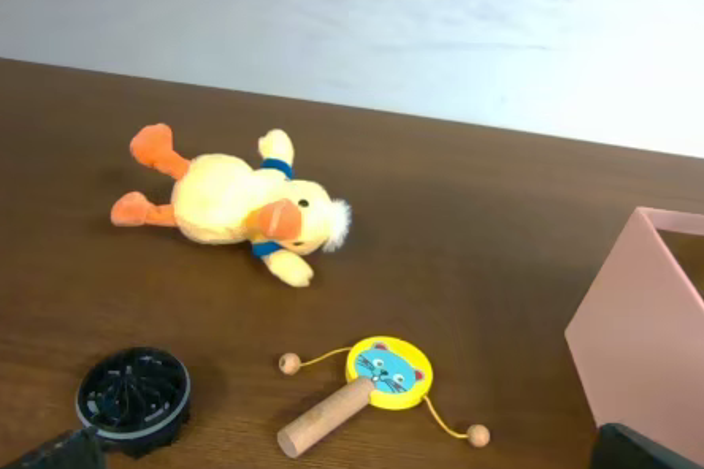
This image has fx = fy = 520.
Panning which way, left or right, would bring the yellow plush duck through the centre of the view before it exits? left
If the robot clears objects from right to left in the image, which does it pick first, the wooden handle or the black wheel? the wooden handle
To centre the yellow plush duck in the frame, would a left or right pan of the camera help? left
Seen from the wrist camera, if a straight sideways move brings the gripper against the black wheel, which side of the black wheel, right or left, stays untouched? left
